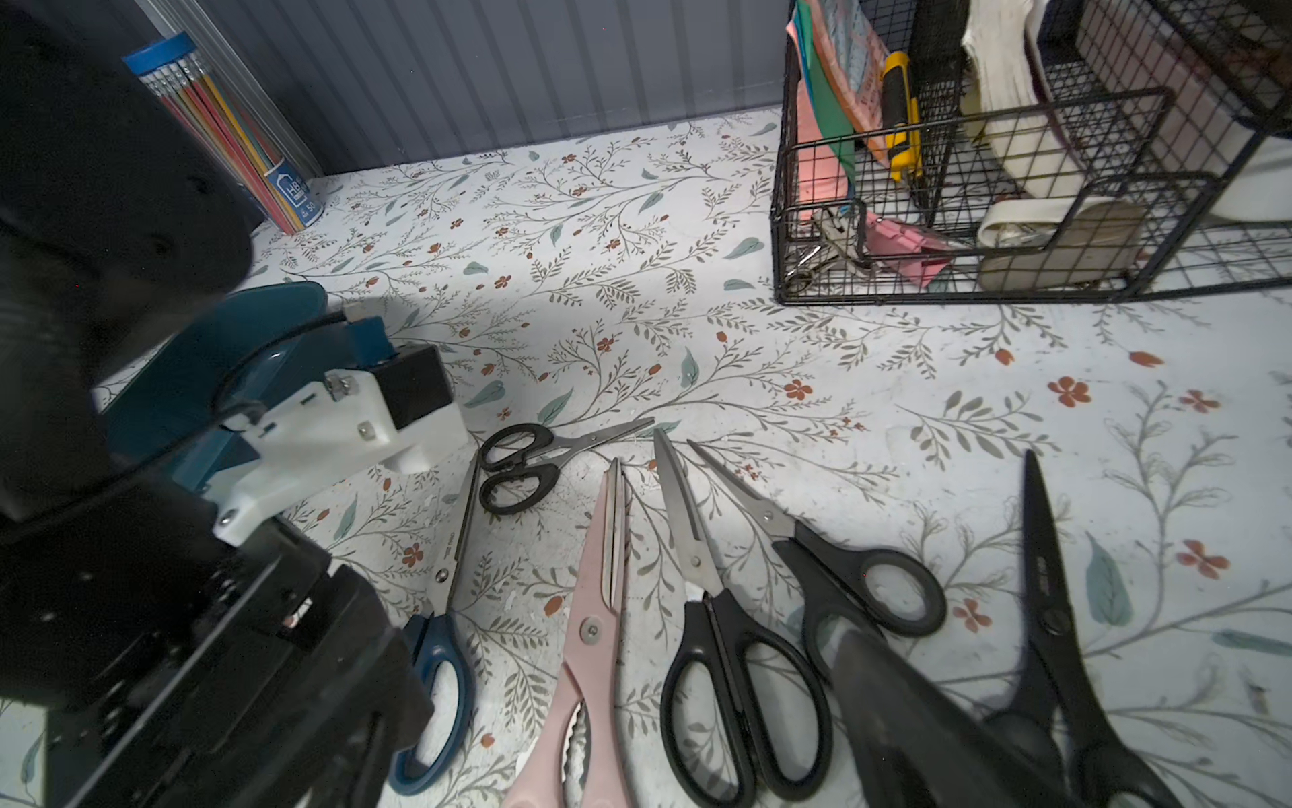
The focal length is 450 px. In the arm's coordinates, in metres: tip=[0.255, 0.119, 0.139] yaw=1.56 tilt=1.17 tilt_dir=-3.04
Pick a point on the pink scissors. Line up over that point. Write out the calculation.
Pink scissors: at (585, 683)
Spot straight below the gripper: (711, 730)
Gap right in the image ≈ -0.056 m
Gap up in the image ≈ 0.017 m
Image right, in the arm's axes = (cos(yaw), sin(yaw)) = (cos(1.56), sin(1.56)) = (0.011, 1.000)
Image up, in the arm's axes = (-sin(yaw), cos(yaw)) = (-1.000, 0.011)
Move = gap right * image right + gap up * image up = -0.056 * (0.011, 1.000) + 0.017 * (-1.000, 0.011) = (-0.018, -0.056) m
Goal = tip + move = (0.255, 0.119) + (-0.018, -0.056) = (0.237, 0.063) m
Distance to move = sqrt((-0.018)^2 + (-0.056)^2) = 0.059 m
Lined up before the move (within 0.02 m)? 0.059 >= 0.02, so no
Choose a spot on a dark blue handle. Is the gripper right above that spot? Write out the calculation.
Dark blue handle: at (437, 652)
Spot straight below the gripper: (711, 730)
Gap right in the image ≈ -0.138 m
Gap up in the image ≈ 0.034 m
Image right, in the arm's axes = (cos(yaw), sin(yaw)) = (cos(1.56), sin(1.56)) = (0.011, 1.000)
Image up, in the arm's axes = (-sin(yaw), cos(yaw)) = (-1.000, 0.011)
Move = gap right * image right + gap up * image up = -0.138 * (0.011, 1.000) + 0.034 * (-1.000, 0.011) = (-0.036, -0.138) m
Goal = tip + move = (0.255, 0.119) + (-0.036, -0.138) = (0.219, -0.019) m
Distance to move = sqrt((-0.036)^2 + (-0.138)^2) = 0.143 m
Lined up (within 0.02 m)? 0.143 >= 0.02, so no
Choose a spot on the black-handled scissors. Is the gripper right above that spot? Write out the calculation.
Black-handled scissors: at (509, 469)
Spot straight below the gripper: (711, 730)
Gap right in the image ≈ -0.118 m
Gap up in the image ≈ 0.136 m
Image right, in the arm's axes = (cos(yaw), sin(yaw)) = (cos(1.56), sin(1.56)) = (0.011, 1.000)
Image up, in the arm's axes = (-sin(yaw), cos(yaw)) = (-1.000, 0.011)
Move = gap right * image right + gap up * image up = -0.118 * (0.011, 1.000) + 0.136 * (-1.000, 0.011) = (-0.137, -0.117) m
Goal = tip + move = (0.255, 0.119) + (-0.137, -0.117) = (0.118, 0.002) m
Distance to move = sqrt((-0.137)^2 + (-0.117)^2) = 0.180 m
Lined up (within 0.02 m)? 0.180 >= 0.02, so no
